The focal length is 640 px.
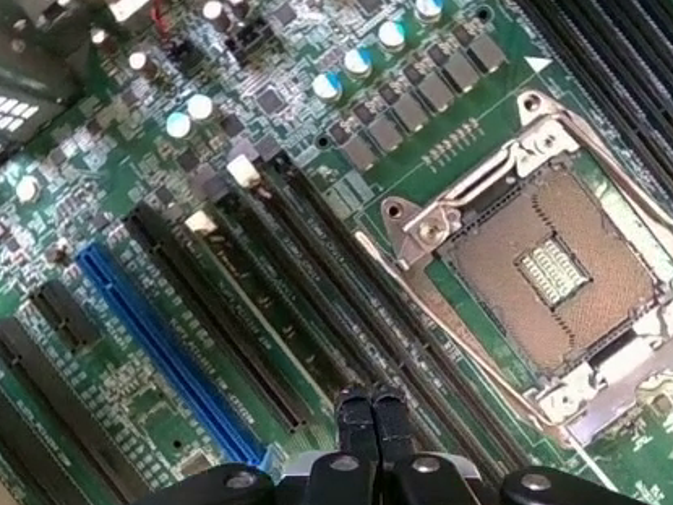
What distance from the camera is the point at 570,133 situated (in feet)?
0.68

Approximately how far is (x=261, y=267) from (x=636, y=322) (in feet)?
0.40

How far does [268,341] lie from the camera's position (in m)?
0.22

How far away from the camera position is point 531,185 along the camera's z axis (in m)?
0.21

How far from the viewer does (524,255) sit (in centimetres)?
20.9

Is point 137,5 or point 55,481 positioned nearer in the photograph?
point 137,5

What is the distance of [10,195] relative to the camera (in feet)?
0.71

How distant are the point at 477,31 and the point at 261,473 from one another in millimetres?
160

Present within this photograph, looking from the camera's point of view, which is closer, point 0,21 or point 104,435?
point 0,21

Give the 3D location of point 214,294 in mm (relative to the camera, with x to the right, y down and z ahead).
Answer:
(-40, 14, 212)

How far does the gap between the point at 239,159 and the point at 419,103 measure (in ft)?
0.20

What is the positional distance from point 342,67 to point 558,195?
0.268ft

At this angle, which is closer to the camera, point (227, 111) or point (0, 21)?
point (0, 21)

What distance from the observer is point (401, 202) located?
21.0cm

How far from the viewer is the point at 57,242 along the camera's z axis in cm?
21.6

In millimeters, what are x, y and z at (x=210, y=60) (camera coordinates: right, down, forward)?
(-42, -64, 211)

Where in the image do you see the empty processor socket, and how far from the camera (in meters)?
(557,265), 0.210 meters

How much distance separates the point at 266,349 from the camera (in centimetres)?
21.6
